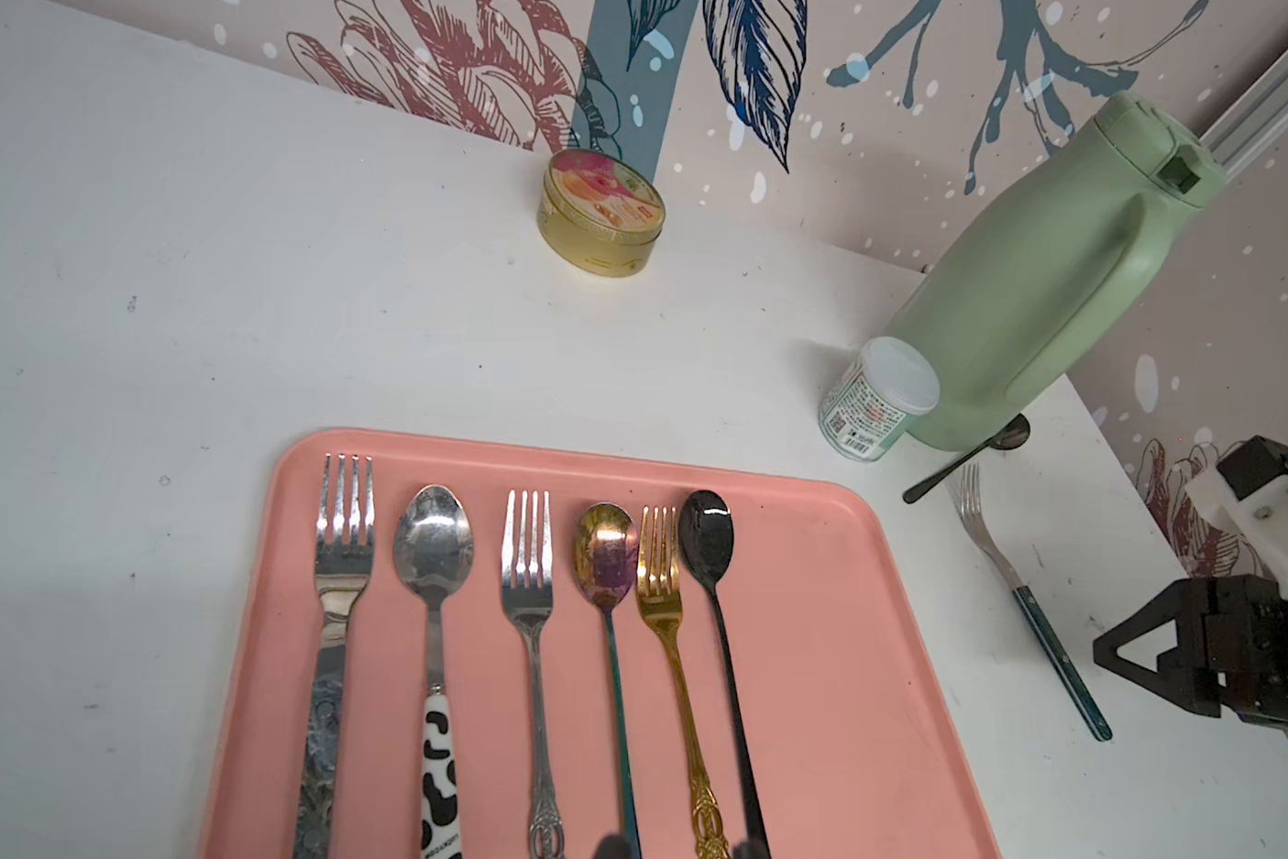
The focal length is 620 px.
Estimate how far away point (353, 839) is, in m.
0.247
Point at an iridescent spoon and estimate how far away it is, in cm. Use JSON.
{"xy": [603, 558], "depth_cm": 33.8}
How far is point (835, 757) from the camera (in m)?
0.354
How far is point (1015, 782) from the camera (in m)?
0.400
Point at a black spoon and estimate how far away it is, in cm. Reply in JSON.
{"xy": [708, 528], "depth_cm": 37.5}
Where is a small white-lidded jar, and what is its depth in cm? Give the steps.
Pixel: (885, 390)
Edge pixels: (846, 370), (905, 429)
Apparent span = sqrt((905 - 846)^2 + (429 - 370)^2) = 83 px
Real span: about 6.1 cm
Depth = focal length * real span / apparent span = 620 * 6.1 / 83 = 45.6 cm
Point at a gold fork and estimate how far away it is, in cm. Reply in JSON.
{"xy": [658, 569], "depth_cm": 36.7}
